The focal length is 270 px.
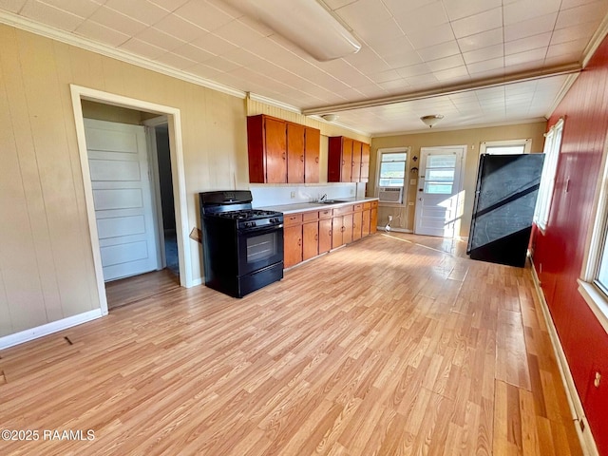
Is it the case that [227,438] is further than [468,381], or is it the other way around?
[468,381]

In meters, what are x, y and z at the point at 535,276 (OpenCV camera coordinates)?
(3.22, 0.68, 3.76)

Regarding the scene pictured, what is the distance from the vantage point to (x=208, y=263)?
3.44 m

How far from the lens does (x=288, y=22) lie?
5.98 feet

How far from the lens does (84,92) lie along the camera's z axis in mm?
2396

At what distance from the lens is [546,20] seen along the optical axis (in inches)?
78.3

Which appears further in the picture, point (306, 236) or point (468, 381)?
point (306, 236)

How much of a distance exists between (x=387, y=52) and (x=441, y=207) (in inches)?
186

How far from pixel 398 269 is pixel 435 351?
2.06 m

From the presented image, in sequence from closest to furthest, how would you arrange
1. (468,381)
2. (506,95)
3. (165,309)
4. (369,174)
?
(468,381), (165,309), (506,95), (369,174)

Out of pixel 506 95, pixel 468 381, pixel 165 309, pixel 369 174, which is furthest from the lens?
pixel 369 174

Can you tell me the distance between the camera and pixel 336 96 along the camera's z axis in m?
3.91

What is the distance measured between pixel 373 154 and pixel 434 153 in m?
1.52

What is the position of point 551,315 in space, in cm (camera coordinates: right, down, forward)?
(236, 84, 257)

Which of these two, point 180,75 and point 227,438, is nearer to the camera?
point 227,438

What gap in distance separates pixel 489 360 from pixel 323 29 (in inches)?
109

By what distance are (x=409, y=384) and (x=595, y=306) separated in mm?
1146

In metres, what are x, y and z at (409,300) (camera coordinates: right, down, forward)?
(1.22, 0.84, 3.11)

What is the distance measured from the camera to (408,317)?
2.73 m

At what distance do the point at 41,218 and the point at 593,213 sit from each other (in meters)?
4.17

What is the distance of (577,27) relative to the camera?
207cm

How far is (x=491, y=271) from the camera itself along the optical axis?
4.10 meters

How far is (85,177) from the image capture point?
250 centimetres
